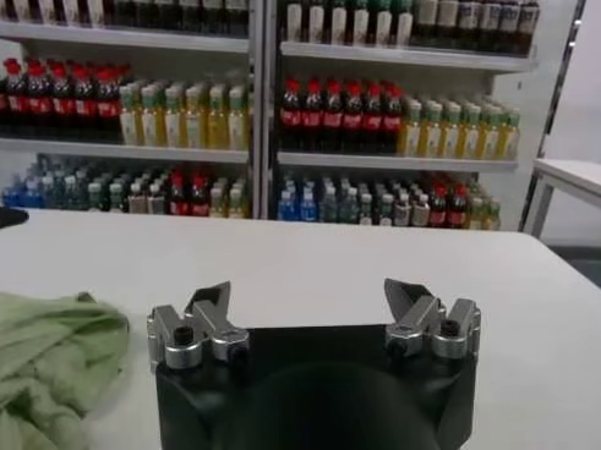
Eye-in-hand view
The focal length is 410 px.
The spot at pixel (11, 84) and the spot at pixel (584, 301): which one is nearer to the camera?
The spot at pixel (584, 301).
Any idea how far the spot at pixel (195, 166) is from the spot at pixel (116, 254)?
3.8 feet.
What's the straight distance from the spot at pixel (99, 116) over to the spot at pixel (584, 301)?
4.8 feet.
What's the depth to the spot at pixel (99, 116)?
4.6 feet.
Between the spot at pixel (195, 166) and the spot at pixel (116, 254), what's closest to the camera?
The spot at pixel (116, 254).
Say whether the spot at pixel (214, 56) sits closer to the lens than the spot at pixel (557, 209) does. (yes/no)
Yes.
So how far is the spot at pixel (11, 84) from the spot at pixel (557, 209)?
8.6 feet.
